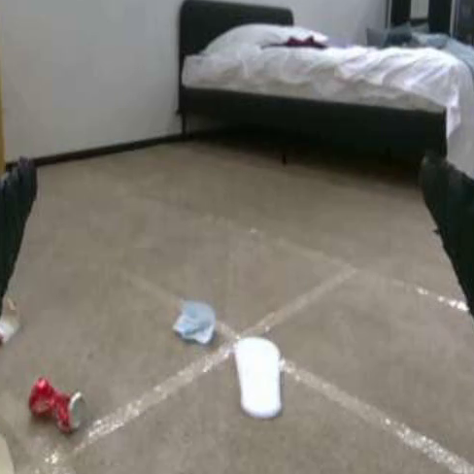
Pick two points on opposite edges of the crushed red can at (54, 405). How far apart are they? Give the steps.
Real size: about 11.6 cm
Opposite edges: (30, 395), (82, 417)
Size in pixels = sqrt((82 - 30)^2 + (417 - 395)^2) = 56 px
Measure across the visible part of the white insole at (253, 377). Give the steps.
Real size: about 9.4 cm
Opposite edges: (238, 378), (279, 377)
Size in pixels = sqrt((279 - 238)^2 + (378 - 377)^2) = 41 px
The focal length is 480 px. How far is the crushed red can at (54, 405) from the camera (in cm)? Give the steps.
Depth = focal length * real size / size in pixels = 480 * 11.6 / 56 = 99.4 cm
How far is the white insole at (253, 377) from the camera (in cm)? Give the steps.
Depth = focal length * real size / size in pixels = 480 * 9.4 / 41 = 110.0 cm
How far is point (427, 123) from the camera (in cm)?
242.7
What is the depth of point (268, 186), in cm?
260.6
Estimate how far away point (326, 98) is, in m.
2.845
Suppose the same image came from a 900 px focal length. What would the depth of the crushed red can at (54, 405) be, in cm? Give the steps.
Depth = focal length * real size / size in pixels = 900 * 11.6 / 56 = 186.4 cm
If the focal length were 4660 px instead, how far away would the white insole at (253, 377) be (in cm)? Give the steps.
Depth = focal length * real size / size in pixels = 4660 * 9.4 / 41 = 1068.4 cm
